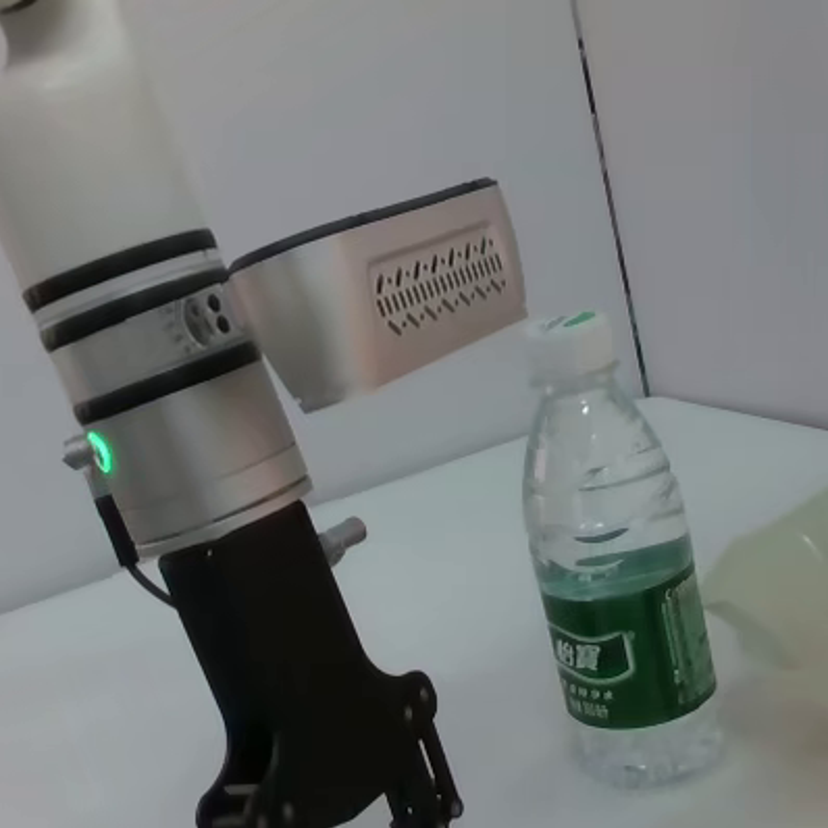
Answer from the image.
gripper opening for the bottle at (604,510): 56 millimeters.
